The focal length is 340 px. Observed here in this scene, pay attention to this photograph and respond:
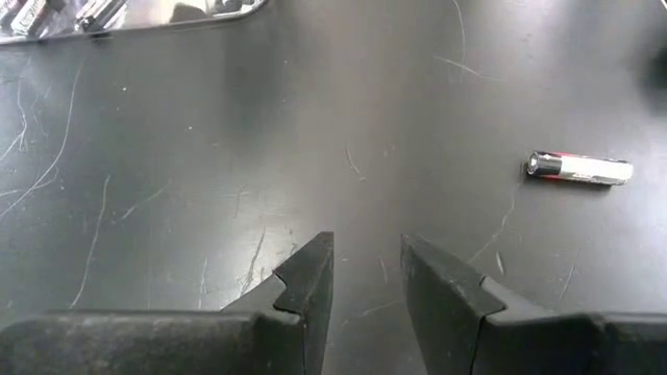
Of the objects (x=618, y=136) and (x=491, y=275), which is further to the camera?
(x=618, y=136)

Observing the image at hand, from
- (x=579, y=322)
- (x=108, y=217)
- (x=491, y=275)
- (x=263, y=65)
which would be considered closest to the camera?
(x=579, y=322)

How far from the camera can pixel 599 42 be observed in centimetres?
24.5

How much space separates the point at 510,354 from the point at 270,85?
9.03 inches

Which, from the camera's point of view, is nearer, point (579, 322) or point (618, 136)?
point (579, 322)

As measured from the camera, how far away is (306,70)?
247 mm

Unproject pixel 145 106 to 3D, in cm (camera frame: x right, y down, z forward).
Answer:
(-13.8, -6.1, 24.2)

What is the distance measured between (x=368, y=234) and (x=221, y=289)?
89mm

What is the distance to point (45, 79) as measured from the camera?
0.256 metres

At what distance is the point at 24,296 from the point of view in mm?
195

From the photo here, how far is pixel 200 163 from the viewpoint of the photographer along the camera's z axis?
22.2 centimetres

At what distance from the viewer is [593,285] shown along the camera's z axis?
0.183 metres

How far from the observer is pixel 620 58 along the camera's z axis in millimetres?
239

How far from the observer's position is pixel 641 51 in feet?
0.789

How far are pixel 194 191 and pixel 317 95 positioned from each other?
0.105m

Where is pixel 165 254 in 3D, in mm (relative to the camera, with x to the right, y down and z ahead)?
(-102, 38, 200)

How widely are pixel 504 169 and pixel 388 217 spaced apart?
8.1 cm
